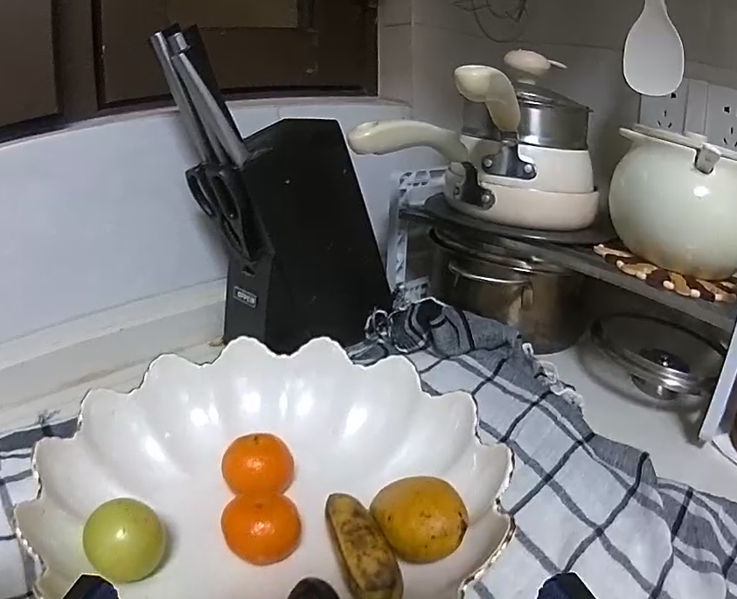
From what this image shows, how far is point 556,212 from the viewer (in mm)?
524

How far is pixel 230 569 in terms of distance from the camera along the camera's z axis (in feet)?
0.910

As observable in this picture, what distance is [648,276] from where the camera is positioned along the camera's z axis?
43.9 centimetres

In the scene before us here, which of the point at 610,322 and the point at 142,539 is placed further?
the point at 610,322

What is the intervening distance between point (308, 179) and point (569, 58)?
40.2cm

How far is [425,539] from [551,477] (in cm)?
15.5

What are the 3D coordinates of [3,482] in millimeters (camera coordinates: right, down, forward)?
(-288, 129, 335)

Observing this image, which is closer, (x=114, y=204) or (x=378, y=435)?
(x=378, y=435)

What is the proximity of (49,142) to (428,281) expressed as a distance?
429mm

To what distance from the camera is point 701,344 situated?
0.534 meters

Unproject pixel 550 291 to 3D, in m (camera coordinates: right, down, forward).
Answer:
(0.187, -0.014, 0.539)

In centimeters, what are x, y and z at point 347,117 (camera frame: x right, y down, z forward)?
(-2.2, -22.1, 62.6)

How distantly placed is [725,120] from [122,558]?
68.5 cm

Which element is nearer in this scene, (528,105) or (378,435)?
(378,435)

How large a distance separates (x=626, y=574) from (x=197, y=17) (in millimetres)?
658

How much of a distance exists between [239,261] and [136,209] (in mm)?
118

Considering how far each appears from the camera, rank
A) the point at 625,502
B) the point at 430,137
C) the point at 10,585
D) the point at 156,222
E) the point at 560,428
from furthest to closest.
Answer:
the point at 156,222, the point at 430,137, the point at 560,428, the point at 625,502, the point at 10,585

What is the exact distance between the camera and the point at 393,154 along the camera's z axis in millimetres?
609

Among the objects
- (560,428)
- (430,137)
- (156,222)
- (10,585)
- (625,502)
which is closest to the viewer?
(10,585)

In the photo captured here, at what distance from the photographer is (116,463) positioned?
32.8 cm

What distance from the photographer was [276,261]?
1.552ft

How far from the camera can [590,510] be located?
1.118 ft

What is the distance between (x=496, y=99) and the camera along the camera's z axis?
1.370 ft
